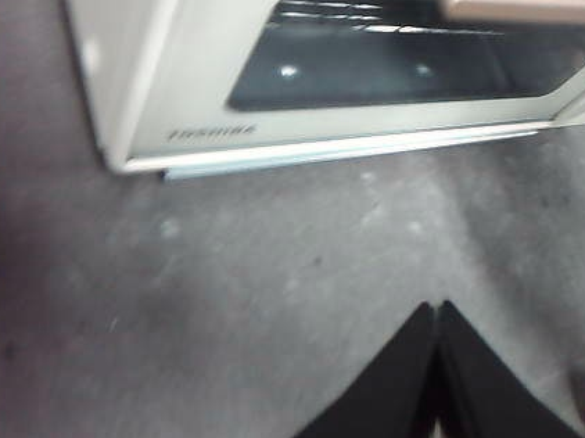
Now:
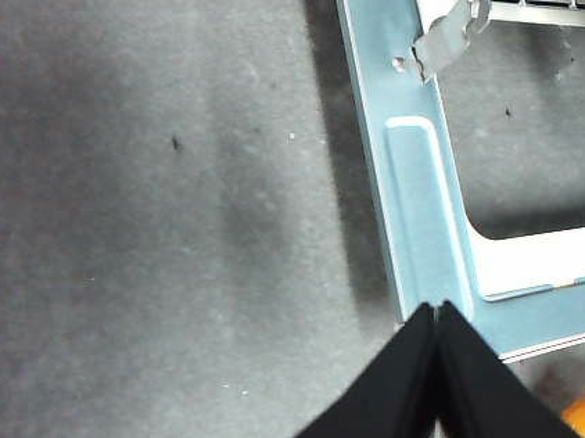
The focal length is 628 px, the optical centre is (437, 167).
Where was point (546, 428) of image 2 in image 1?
on the gripper
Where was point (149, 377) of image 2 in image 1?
out of view
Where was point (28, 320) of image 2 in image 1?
out of view
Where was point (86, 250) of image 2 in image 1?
out of view
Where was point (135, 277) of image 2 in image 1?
out of view
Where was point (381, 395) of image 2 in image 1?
on the gripper
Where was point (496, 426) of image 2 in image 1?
on the gripper
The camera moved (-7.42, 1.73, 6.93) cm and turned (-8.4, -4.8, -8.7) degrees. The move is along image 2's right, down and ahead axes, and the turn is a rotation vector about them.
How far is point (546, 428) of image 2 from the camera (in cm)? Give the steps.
Match in image 1: it moves with the camera, so can't triangulate
Estimated depth ≈ 7.5 cm
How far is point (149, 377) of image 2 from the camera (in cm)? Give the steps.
Match in image 1: out of view, so can't triangulate
Estimated depth ≈ 19.3 cm
